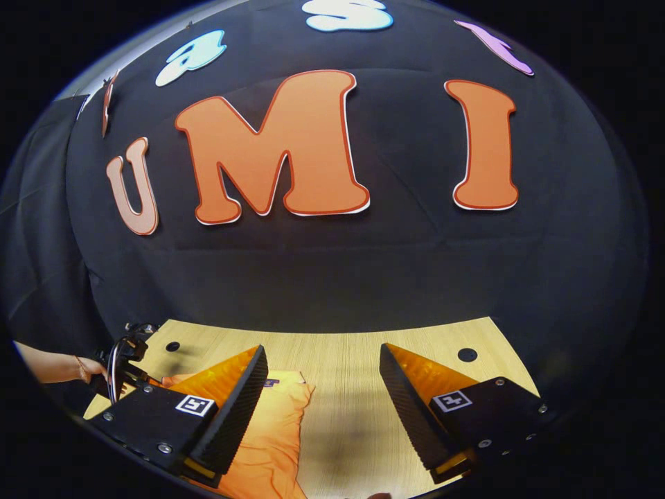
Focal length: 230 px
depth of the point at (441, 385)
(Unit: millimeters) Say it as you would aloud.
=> Eighty-one millimetres
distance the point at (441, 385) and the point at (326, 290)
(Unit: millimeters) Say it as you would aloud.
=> Four hundred twelve millimetres
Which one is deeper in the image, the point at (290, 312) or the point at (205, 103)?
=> The point at (290, 312)
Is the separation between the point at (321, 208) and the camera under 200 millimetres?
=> No
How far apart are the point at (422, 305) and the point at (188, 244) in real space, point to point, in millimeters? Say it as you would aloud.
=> Five hundred ninety-nine millimetres
